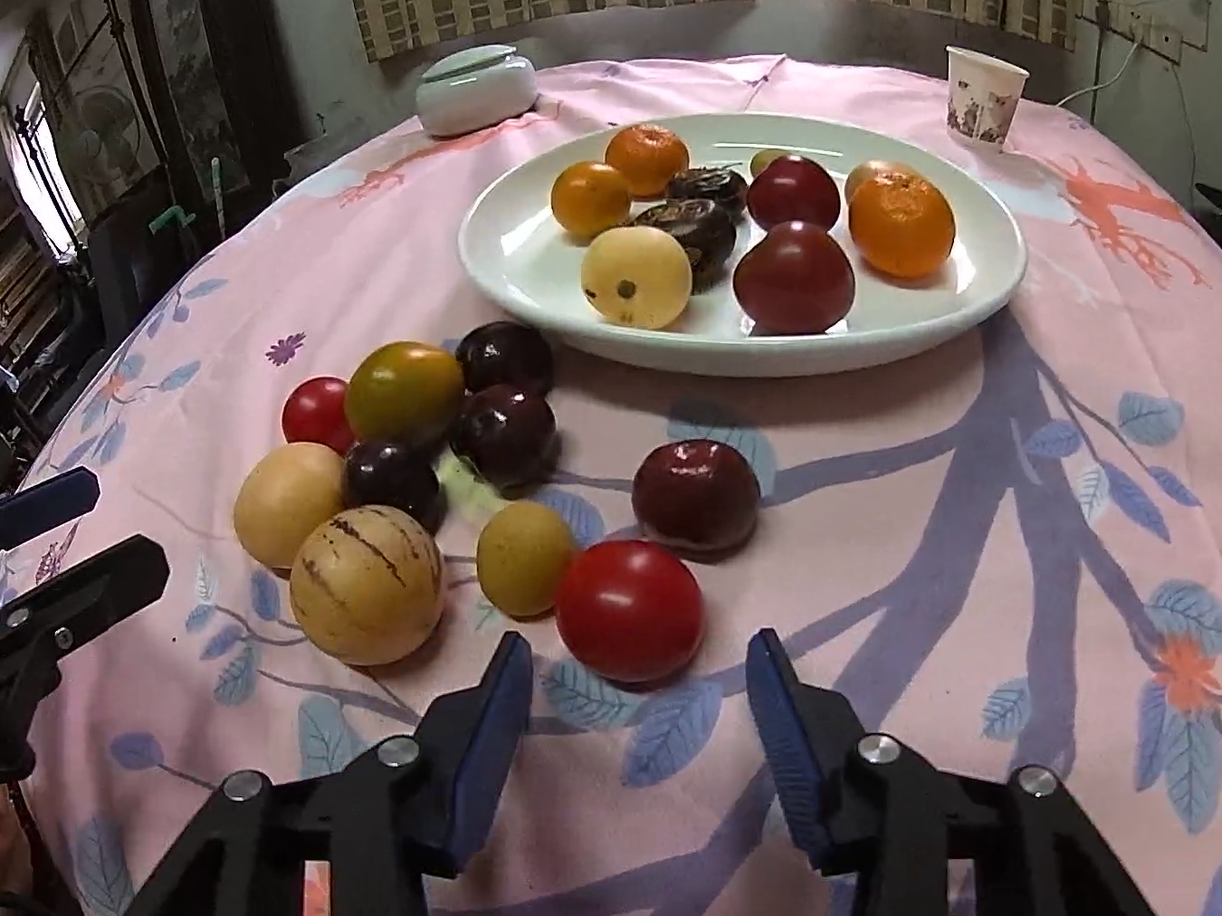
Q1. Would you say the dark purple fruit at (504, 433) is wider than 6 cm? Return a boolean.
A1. false

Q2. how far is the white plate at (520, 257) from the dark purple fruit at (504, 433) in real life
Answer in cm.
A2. Approximately 12.2 cm.

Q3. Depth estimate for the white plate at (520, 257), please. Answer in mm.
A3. I'd estimate 233 mm.

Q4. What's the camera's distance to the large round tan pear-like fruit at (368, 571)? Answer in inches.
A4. It's roughly 4.4 in from the lens.

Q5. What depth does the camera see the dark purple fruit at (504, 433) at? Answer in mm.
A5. The dark purple fruit at (504, 433) sits about 155 mm away.

